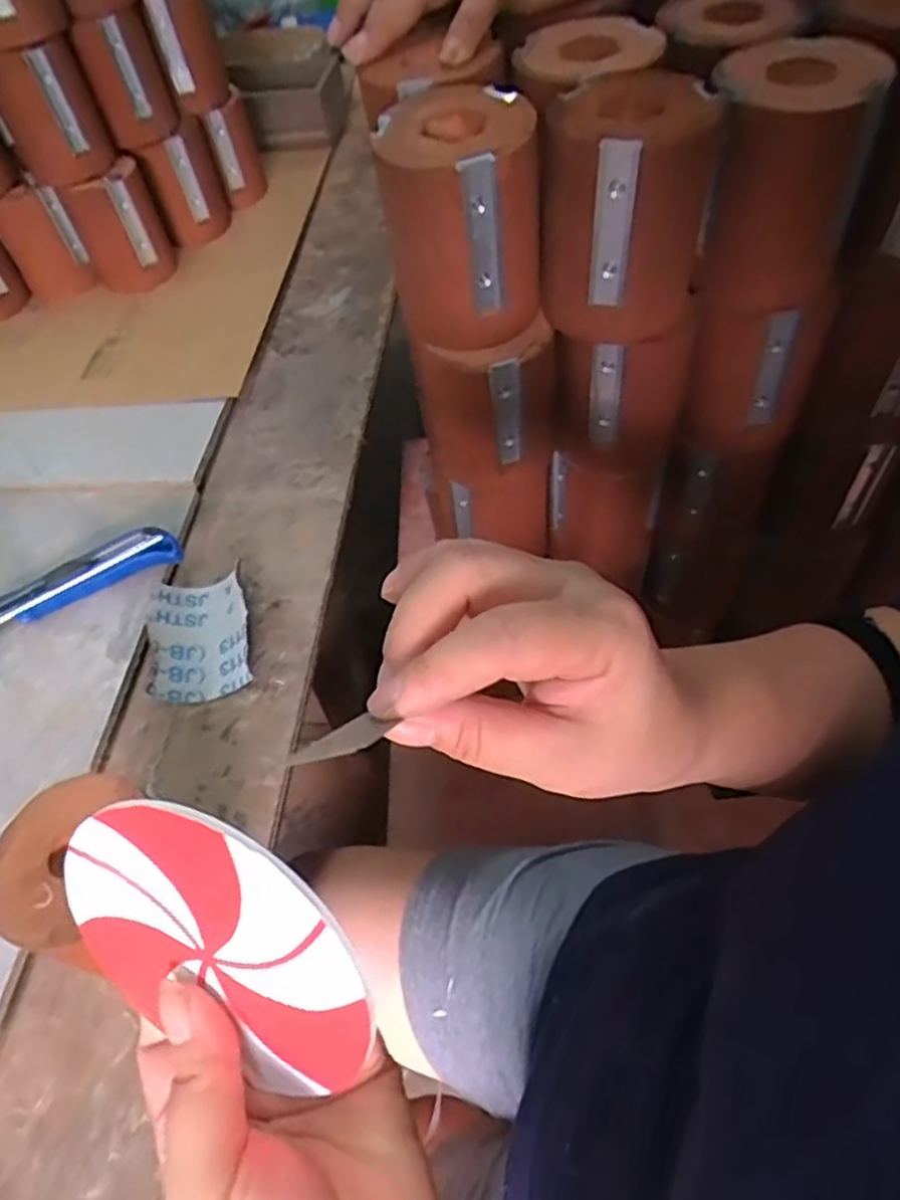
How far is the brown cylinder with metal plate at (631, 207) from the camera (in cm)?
38.4
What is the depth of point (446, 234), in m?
0.358
